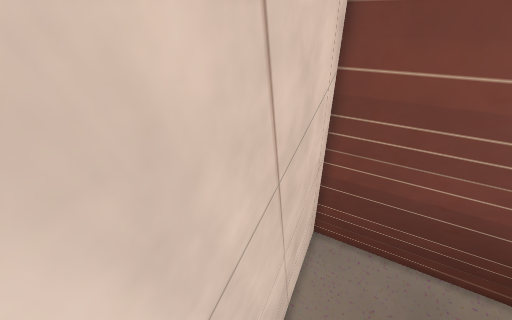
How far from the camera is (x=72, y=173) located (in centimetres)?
7.9

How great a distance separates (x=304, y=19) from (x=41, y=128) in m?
0.269

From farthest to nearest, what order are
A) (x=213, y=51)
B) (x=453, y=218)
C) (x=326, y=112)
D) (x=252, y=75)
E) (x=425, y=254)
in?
(x=425, y=254) > (x=453, y=218) > (x=326, y=112) > (x=252, y=75) > (x=213, y=51)

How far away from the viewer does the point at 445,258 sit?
0.858m

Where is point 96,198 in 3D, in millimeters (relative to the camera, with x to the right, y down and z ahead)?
(-66, 16, 89)

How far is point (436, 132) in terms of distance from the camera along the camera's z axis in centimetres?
54.3

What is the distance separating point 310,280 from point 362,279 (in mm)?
238

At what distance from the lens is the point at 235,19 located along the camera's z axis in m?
0.140

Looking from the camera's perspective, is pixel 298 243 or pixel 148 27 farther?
pixel 298 243

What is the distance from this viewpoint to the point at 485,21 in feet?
1.241

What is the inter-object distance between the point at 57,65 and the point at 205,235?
0.465ft

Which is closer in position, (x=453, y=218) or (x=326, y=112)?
(x=326, y=112)

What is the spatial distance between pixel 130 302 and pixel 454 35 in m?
0.614

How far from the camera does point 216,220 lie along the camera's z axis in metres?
0.185

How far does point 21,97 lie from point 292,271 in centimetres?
86.1

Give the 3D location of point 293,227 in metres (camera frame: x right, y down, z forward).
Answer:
(0.096, 0.174, 0.558)

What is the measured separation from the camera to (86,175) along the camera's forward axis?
8.4 centimetres

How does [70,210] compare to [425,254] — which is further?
[425,254]

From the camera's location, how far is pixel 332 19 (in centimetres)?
37.2

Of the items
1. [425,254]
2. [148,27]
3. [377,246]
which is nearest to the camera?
[148,27]

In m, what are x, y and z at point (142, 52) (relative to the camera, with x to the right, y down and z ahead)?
(-0.048, -0.045, 0.091)

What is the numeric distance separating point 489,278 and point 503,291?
0.093 m

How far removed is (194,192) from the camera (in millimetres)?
148
